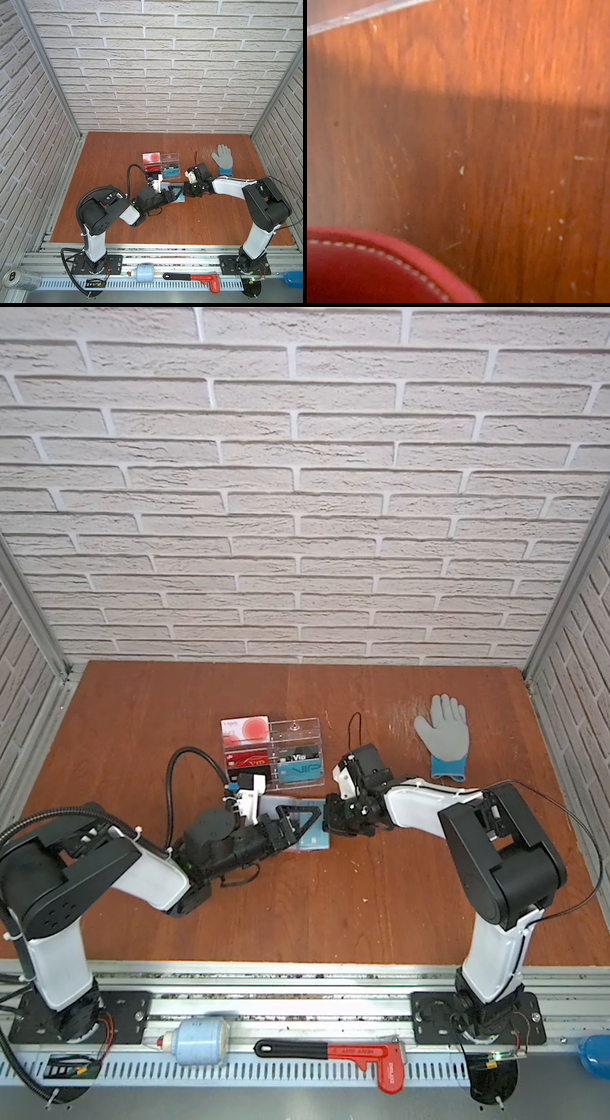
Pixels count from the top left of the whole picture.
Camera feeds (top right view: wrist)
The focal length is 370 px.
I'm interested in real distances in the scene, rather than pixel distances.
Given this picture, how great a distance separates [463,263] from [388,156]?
0.038 m

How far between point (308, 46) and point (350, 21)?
0.080 ft

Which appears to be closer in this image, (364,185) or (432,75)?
(432,75)

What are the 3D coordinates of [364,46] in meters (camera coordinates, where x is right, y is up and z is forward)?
(-0.026, 0.028, 0.119)

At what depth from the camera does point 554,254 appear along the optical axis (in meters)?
0.082

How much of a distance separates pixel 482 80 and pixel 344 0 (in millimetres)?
53

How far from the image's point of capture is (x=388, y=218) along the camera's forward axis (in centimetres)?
12.1

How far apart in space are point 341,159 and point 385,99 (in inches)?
1.19

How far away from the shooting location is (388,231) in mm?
122

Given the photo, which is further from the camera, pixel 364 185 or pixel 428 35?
pixel 364 185

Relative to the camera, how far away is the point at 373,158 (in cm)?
12.2

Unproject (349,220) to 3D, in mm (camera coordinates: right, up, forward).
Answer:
(-36, -23, 134)

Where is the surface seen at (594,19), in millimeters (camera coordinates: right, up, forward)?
(27, 24, 72)

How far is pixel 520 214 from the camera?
0.286ft

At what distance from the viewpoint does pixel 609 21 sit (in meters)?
0.070

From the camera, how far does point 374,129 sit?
0.120 m

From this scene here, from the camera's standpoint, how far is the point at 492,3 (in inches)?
3.43

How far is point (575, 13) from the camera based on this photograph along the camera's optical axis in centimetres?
7.4

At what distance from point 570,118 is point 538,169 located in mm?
13

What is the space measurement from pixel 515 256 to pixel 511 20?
52 mm
